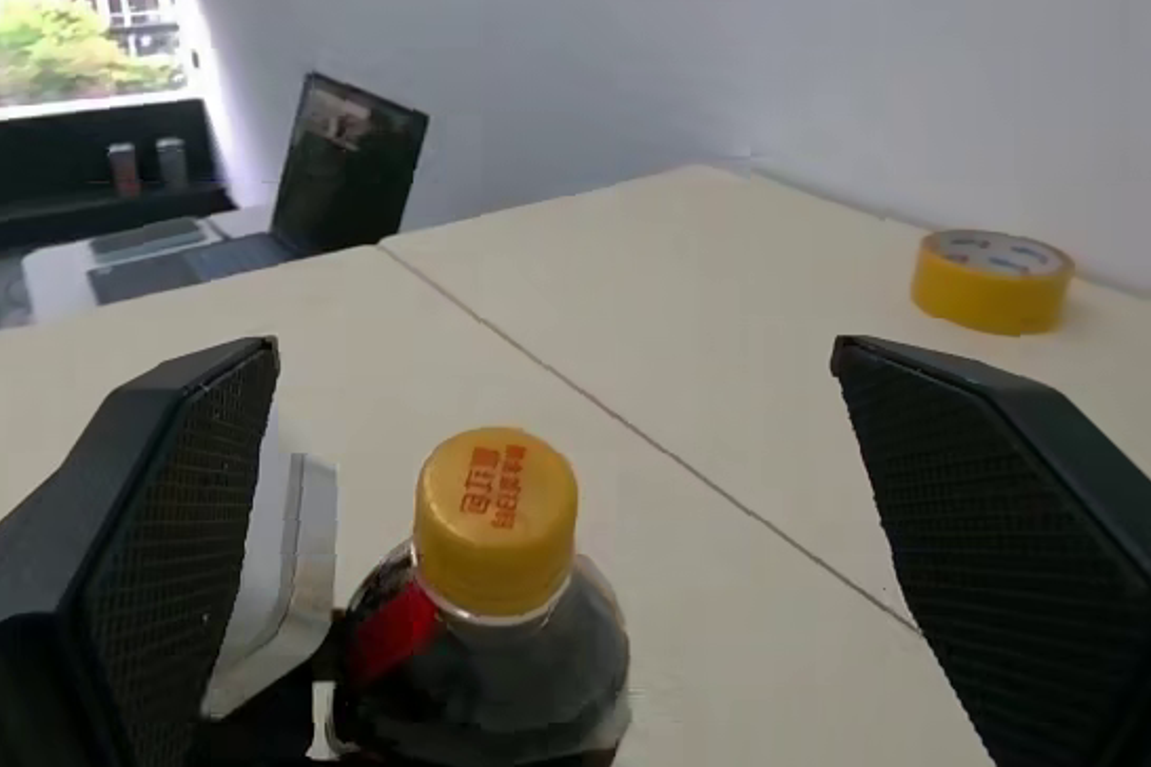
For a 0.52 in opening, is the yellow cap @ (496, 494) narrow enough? nope
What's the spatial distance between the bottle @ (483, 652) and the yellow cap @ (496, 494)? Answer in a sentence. The real-world distance between the bottle @ (483, 652) and the yellow cap @ (496, 494) is approximately 1.2 in.
